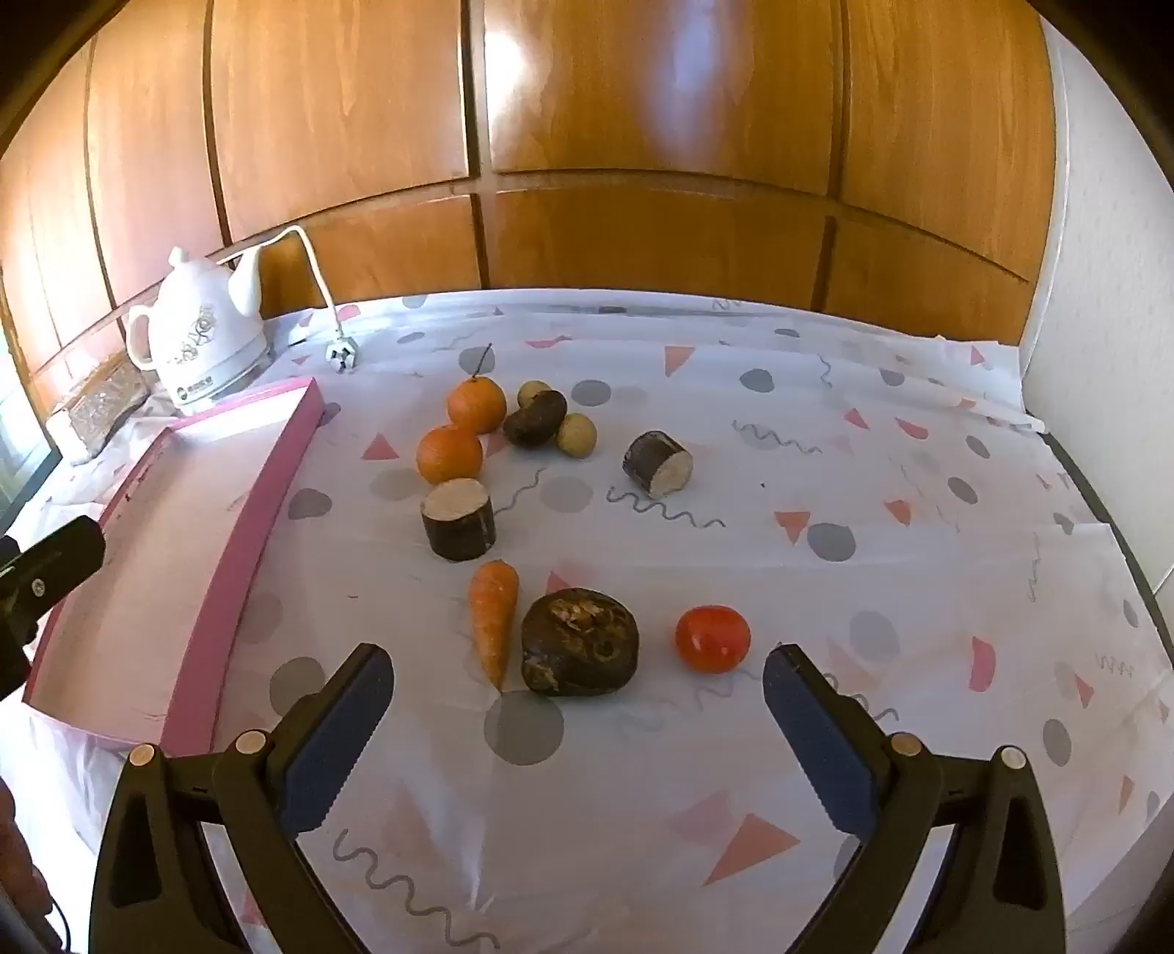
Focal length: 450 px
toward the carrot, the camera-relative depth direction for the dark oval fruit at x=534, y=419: closer
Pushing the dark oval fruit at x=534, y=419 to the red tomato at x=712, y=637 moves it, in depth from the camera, closer
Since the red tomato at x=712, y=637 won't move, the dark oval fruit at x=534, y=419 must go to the right in the image to meet it.
